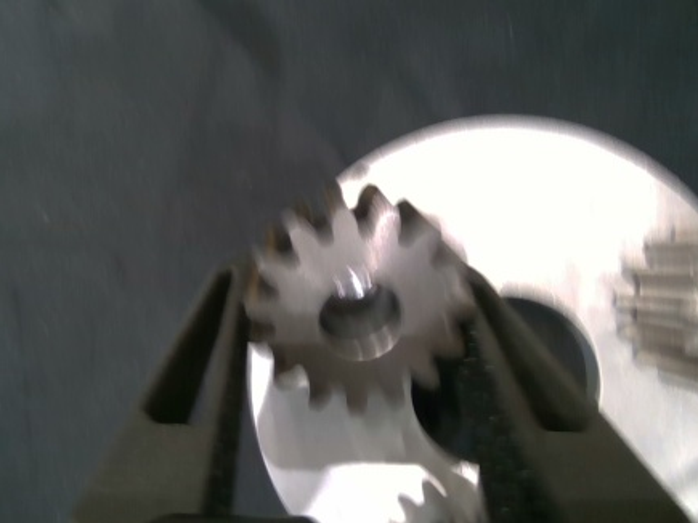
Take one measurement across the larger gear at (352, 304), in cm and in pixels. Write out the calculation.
Actual span ≈ 3.9 cm
Opposite edges: (270, 346), (452, 255)
Span in the image = √((452 - 270)² + (346 - 255)²) = 203 px
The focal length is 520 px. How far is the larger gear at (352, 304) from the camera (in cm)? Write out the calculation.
Distance from the camera = focal length · actual span / span in the image = 520 · 3.9 / 203 = 10.0 cm
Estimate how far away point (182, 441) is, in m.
0.074
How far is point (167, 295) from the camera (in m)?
0.153
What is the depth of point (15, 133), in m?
0.153
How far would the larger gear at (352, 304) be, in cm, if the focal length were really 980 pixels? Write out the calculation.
Distance from the camera = focal length · actual span / span in the image = 980 · 3.9 / 203 = 18.8 cm
